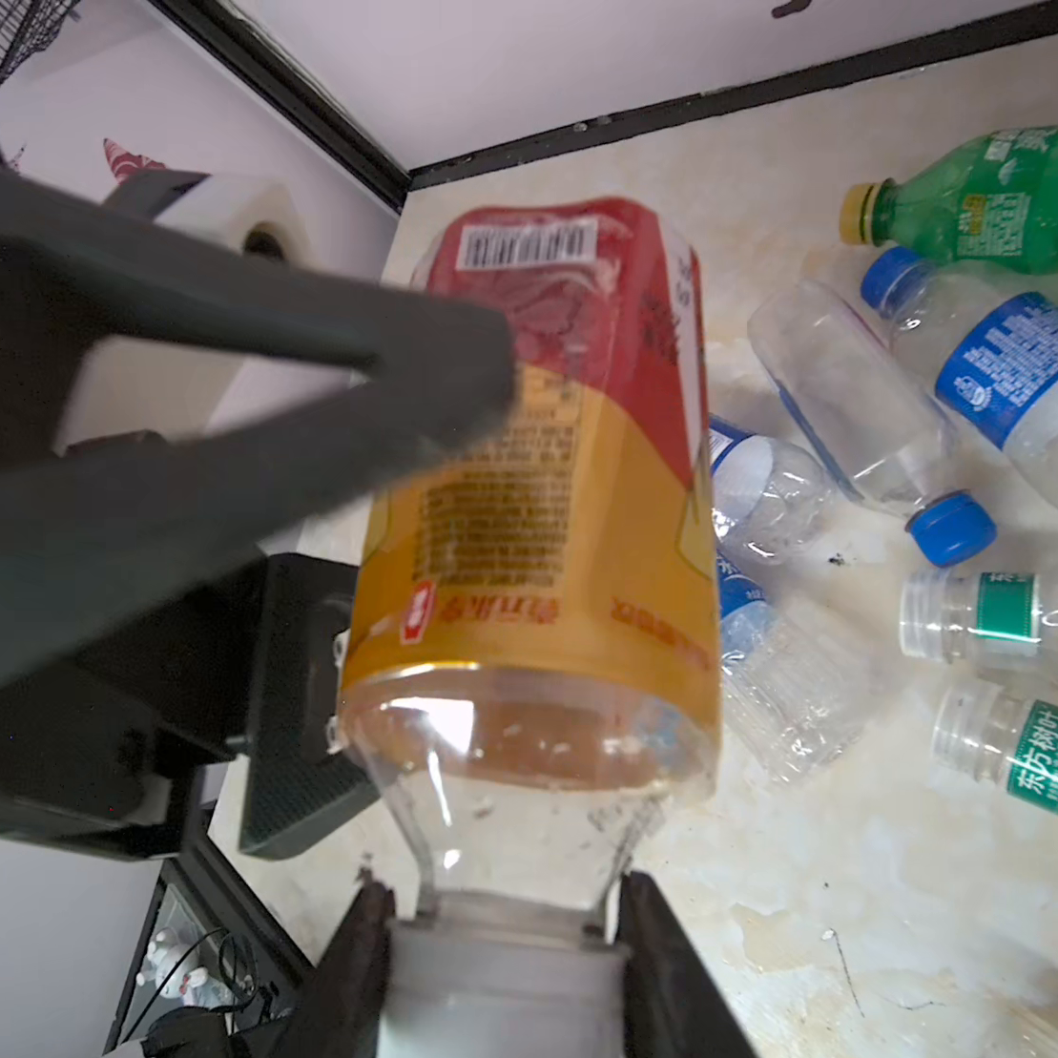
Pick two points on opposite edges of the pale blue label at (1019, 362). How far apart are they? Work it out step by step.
True span ≈ 3.9 cm
Opposite edges: (981, 321), (1045, 390)
Apparent span = √((1045 - 981)² + (390 - 321)²) = 94 px
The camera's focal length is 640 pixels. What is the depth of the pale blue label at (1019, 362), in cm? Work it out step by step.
Depth = focal length × true span / apparent span = 640 × 3.9 / 94 = 26.6 cm
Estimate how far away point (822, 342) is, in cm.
33.7
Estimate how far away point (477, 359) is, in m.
0.07
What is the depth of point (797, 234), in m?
0.42
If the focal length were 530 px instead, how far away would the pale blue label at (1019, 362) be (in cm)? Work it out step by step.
Depth = focal length × true span / apparent span = 530 × 3.9 / 94 = 22.0 cm
